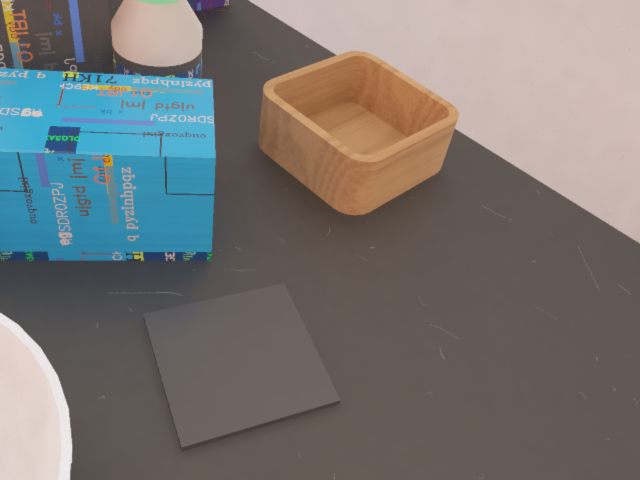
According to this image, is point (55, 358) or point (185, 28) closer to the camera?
point (55, 358)

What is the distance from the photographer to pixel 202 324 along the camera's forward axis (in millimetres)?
320

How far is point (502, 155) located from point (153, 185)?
20.95 inches

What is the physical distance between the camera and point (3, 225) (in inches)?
12.49

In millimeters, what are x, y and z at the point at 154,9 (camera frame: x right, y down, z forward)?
(-88, -123, 351)

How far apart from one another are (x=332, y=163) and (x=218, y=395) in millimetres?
153

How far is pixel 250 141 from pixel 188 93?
0.099 meters

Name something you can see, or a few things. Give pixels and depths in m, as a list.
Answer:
- tray (362,123): 0.463 m

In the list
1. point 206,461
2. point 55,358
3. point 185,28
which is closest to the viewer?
point 206,461

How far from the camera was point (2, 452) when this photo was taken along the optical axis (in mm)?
249

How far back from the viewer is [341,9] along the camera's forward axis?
0.828 meters

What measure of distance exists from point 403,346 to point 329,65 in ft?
0.670

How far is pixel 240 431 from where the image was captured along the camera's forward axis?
0.284 metres

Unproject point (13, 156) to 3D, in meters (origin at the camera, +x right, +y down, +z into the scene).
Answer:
(-0.135, -0.037, 0.290)

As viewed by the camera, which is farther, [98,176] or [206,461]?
[98,176]

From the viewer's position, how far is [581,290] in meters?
0.380

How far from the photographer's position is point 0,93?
31.5cm

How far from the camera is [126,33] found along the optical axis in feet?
1.169
